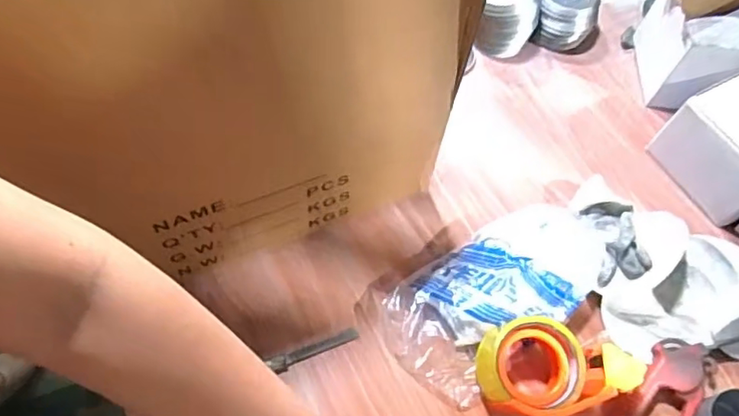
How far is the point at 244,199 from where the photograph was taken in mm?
553

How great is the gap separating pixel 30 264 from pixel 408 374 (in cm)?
42.1

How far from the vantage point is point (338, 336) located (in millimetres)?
619

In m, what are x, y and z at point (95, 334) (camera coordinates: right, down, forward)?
(-0.147, 0.068, 0.303)

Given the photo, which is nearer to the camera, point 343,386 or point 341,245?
point 343,386

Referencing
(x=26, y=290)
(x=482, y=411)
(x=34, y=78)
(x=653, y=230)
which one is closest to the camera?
(x=26, y=290)

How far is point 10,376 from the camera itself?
1218 mm

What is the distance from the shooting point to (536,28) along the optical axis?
86.7 centimetres

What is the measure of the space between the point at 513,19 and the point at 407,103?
1.105ft

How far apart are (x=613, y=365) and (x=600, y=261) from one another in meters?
0.13

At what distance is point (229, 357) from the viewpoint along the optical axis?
13.67 inches

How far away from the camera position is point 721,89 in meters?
0.70

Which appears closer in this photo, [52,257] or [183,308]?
[52,257]

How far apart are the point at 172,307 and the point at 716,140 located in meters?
0.66

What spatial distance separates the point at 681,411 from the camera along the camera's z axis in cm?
61.9

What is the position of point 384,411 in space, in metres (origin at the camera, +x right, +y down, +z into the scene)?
(0.015, 0.211, 0.601)

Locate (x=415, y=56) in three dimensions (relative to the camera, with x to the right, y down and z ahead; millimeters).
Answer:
(39, -132, 520)

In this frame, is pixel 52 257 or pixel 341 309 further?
pixel 341 309

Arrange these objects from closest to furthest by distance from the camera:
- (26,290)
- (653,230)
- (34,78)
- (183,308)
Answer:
(26,290)
(183,308)
(34,78)
(653,230)

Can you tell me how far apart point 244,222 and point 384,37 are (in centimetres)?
22.8

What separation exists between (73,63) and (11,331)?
0.596ft

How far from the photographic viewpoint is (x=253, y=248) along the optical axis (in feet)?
2.09

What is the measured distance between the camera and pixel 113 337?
1.008ft
